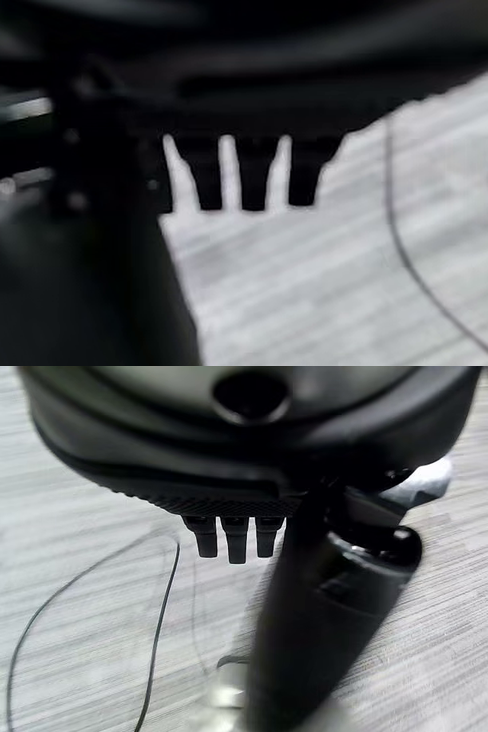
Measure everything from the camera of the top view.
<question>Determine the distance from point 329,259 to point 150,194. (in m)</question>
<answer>Point 150,194 lies at a distance from point 329,259 of about 0.57 m.</answer>
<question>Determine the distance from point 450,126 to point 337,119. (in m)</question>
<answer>Point 337,119 lies at a distance from point 450,126 of about 0.70 m.</answer>
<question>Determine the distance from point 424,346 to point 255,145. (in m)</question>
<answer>Point 255,145 lies at a distance from point 424,346 of about 0.54 m.</answer>
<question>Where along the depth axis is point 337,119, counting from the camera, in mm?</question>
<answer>The distance from the camera to point 337,119 is 72 mm.</answer>
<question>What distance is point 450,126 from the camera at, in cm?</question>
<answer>In this image, the depth of point 450,126 is roughly 68 cm.</answer>
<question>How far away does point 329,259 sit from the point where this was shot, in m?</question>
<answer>Point 329,259 lies at roughly 0.61 m from the camera.</answer>
